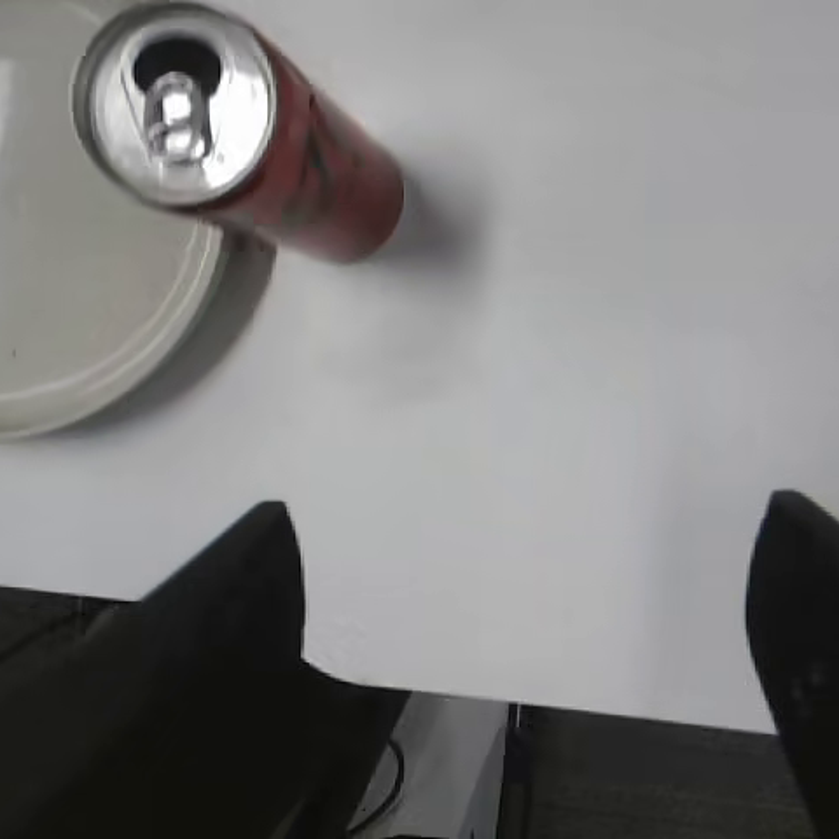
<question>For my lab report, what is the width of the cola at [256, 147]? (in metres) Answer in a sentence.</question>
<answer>Measured across, the cola at [256, 147] comes to 0.048 m.</answer>
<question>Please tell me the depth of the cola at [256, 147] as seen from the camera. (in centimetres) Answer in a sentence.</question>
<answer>Along the camera's viewing axis, the cola at [256, 147] is 22.2 cm out.</answer>
